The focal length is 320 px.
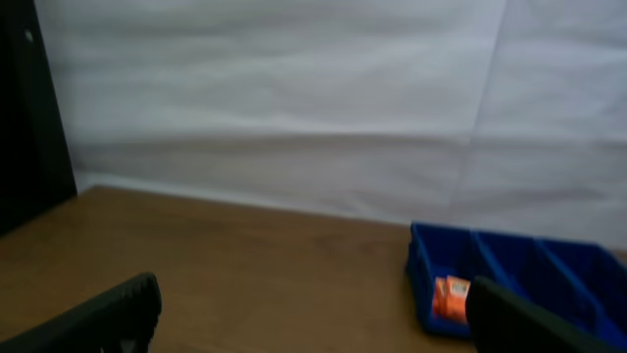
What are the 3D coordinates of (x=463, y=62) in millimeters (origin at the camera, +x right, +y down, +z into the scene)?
(260, -190, 522)

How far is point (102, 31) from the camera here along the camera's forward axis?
1.963 ft

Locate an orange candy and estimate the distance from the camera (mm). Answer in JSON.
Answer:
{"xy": [451, 296], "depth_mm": 425}

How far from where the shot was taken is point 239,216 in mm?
653

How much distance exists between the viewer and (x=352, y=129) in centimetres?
58.8

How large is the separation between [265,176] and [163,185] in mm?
240

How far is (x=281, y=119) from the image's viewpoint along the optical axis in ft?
1.98

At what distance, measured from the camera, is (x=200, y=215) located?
646mm

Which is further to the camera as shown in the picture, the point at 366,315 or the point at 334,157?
the point at 334,157

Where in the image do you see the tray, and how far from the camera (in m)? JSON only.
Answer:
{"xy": [520, 265], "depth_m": 0.508}

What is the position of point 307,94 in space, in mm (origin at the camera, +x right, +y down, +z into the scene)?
(1, -151, 579)

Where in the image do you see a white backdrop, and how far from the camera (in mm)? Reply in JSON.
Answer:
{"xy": [293, 98], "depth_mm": 586}

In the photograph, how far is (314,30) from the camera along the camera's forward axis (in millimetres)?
539

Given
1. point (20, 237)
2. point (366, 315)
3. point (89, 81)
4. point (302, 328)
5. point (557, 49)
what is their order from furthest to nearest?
point (89, 81) > point (20, 237) > point (557, 49) > point (366, 315) > point (302, 328)

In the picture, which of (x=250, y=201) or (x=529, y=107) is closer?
(x=529, y=107)

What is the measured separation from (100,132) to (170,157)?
0.17m

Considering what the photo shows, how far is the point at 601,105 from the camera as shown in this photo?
1.707ft

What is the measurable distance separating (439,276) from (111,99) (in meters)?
0.71

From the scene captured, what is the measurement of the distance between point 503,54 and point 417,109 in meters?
0.15

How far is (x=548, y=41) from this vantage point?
49.7 centimetres
